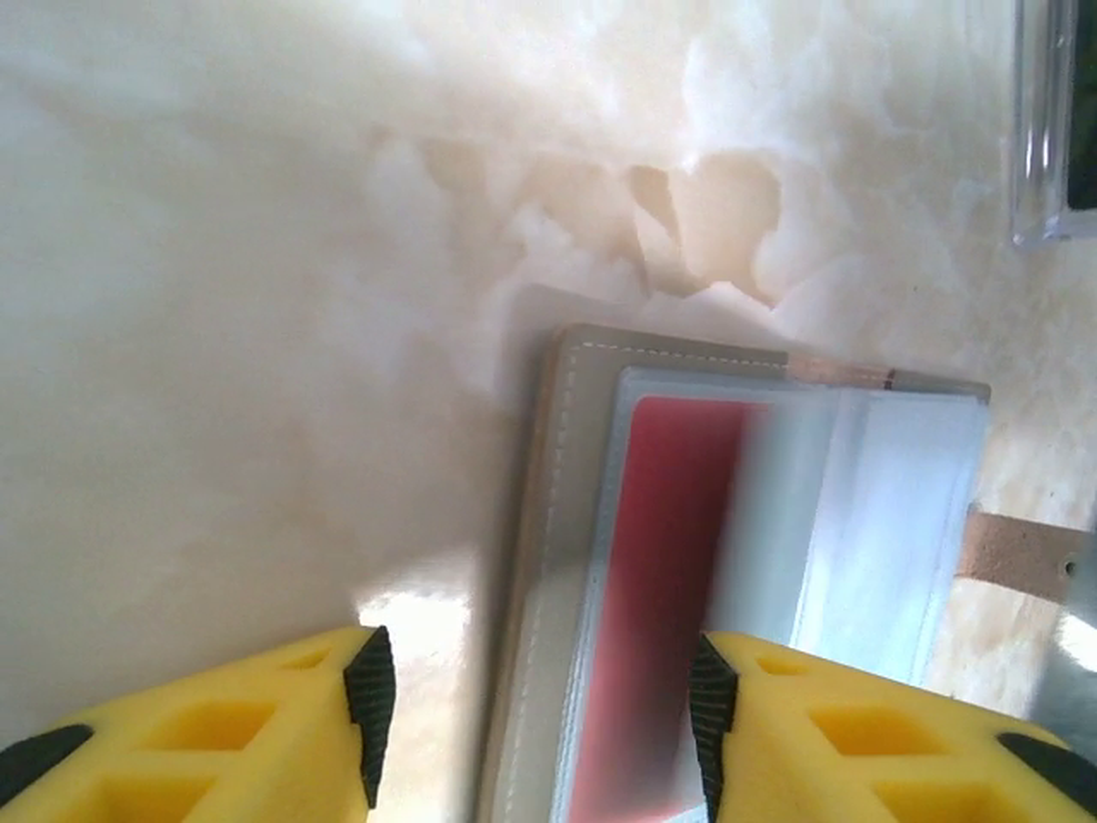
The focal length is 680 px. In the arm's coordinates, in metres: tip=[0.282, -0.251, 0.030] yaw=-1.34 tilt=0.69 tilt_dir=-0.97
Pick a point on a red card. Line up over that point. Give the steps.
Red card: pixel (683, 441)
Spot straight below the gripper: (475, 613)
Gap right in the picture ≈ 0.037 m
Gap up in the picture ≈ 0.024 m
Picture right, in the arm's axes = (cos(yaw), sin(yaw)) = (cos(-1.34), sin(-1.34)) = (0.229, -0.973)
Picture up, in the arm's axes = (-sin(yaw), cos(yaw)) = (0.973, 0.229)
Move = gap right * picture right + gap up * picture up = 0.037 * (0.229, -0.973) + 0.024 * (0.973, 0.229) = (0.032, -0.031) m
Goal = tip + move = (0.282, -0.251) + (0.032, -0.031) = (0.314, -0.282) m
Length of the move = sqrt(0.032^2 + (-0.031)^2) = 0.045 m
Lined up before moving (within 0.02 m)? 0.045 >= 0.02, so no
